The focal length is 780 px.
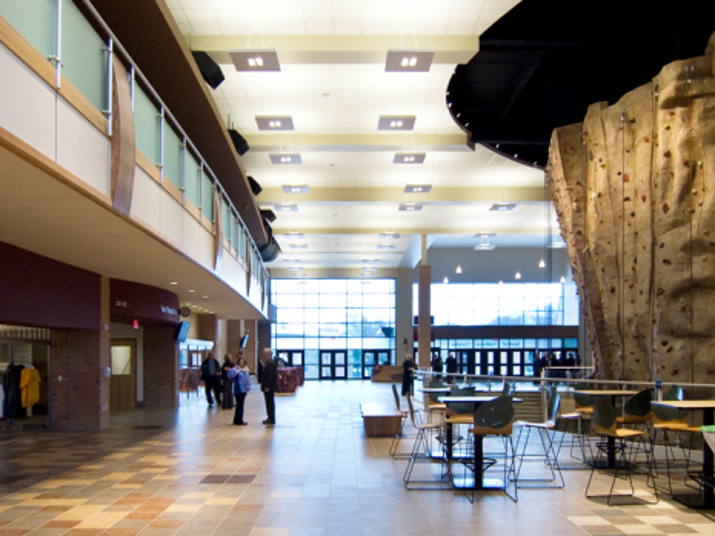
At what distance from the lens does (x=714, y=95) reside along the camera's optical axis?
441 inches

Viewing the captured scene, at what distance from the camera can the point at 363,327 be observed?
3912 cm

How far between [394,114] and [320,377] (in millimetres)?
25711

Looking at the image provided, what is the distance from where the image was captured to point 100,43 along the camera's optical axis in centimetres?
697

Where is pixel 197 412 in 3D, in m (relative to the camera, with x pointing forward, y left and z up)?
(17.12, 3.53, -3.19)

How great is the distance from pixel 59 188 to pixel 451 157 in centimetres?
1287

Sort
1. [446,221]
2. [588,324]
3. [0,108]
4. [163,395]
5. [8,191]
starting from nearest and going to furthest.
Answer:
[0,108] < [8,191] < [588,324] < [163,395] < [446,221]

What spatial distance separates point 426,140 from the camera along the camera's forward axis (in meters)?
16.5

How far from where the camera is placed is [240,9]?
11021mm

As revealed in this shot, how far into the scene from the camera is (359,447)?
10.5m

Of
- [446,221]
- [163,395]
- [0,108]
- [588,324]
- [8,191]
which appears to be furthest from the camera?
[446,221]

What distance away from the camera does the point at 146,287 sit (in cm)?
1541

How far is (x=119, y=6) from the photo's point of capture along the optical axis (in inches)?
354

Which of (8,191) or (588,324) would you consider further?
(588,324)

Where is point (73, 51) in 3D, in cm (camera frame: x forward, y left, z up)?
(630, 230, 175)

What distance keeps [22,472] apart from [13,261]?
270 cm

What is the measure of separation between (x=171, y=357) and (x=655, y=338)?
1140cm

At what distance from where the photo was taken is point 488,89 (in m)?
14.9

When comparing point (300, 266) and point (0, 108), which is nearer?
point (0, 108)

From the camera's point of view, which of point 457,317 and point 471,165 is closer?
point 471,165

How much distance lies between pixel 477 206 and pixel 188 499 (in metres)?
17.5

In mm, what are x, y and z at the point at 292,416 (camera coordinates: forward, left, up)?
(15893, 1323, -3057)

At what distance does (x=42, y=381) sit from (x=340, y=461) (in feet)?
29.0
